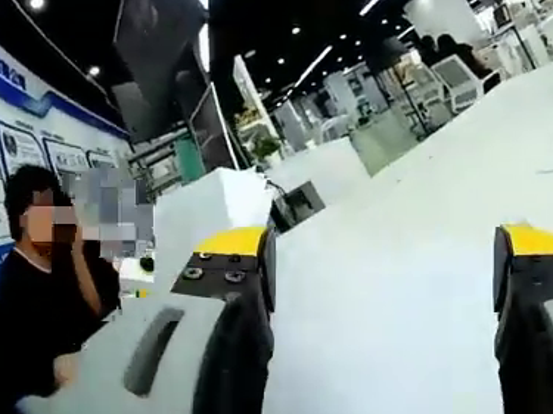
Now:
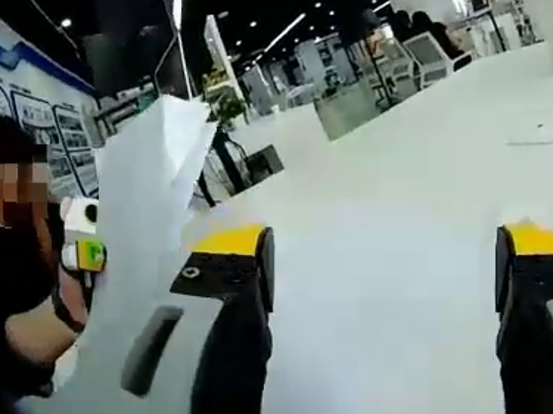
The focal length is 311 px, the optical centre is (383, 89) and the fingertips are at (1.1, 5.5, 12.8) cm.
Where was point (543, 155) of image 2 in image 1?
out of view
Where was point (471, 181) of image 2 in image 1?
[504, 210]
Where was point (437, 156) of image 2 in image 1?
[472, 187]
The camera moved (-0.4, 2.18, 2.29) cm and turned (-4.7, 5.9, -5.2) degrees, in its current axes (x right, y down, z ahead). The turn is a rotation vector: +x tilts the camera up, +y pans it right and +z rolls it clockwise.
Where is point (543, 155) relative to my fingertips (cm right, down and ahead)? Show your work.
In image 1: out of view, so can't triangulate
Depth: about 26.6 cm
Right of the camera: about 15.4 cm
Down from the camera: about 6.3 cm
From the fingertips = (right, down, depth) - fingertips = (15.4, 6.3, 26.6) - (1.1, 5.5, 12.8) = (14.3, 0.8, 13.8) cm
If I closed now, would that point be between the fingertips? no
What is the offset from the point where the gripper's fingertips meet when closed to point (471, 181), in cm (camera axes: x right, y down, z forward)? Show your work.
In image 1: (504, 210)
Lens distortion: too large to triangulate
Depth: about 28.3 cm
Right of the camera: about 8.5 cm
Down from the camera: about 8.9 cm
From the fingertips = (right, down, depth) - fingertips = (8.5, 8.9, 28.3) - (1.1, 5.5, 12.8) = (7.4, 3.4, 15.5) cm
If I closed now, would that point be between the fingertips? no
